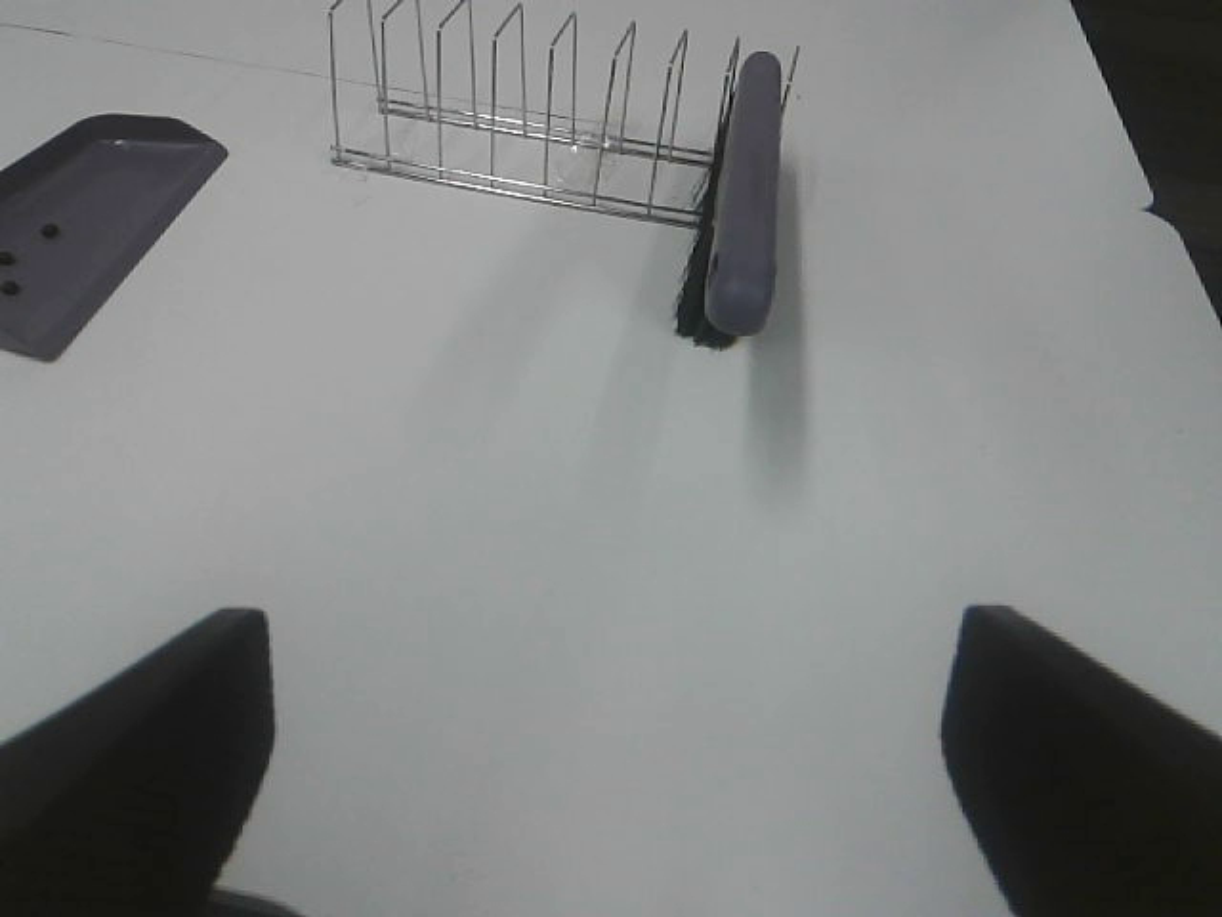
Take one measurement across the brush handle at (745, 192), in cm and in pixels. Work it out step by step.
Actual span ≈ 2.7 cm
Edge pixels: (718, 190), (776, 196)
Apparent span = sqrt((776 - 718)^2 + (196 - 190)^2) = 58 px
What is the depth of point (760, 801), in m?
0.373
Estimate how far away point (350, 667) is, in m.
0.396
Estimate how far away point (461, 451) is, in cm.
48.5
